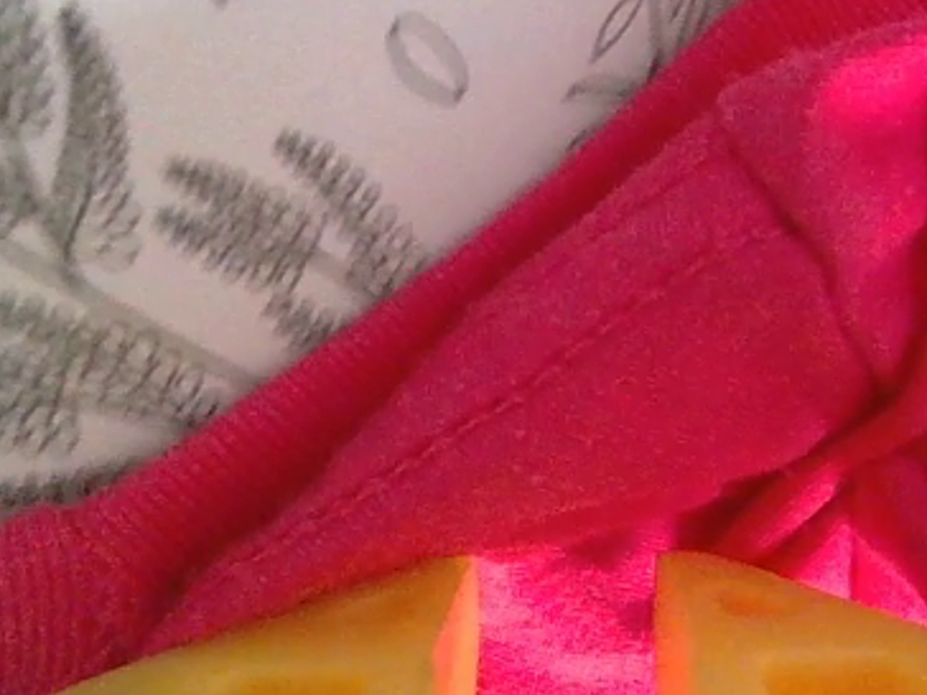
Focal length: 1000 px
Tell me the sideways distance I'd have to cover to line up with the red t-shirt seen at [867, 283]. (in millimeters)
27 mm to the right, more or less.
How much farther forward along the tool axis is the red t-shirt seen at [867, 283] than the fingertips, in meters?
Roughly 0.008 m.
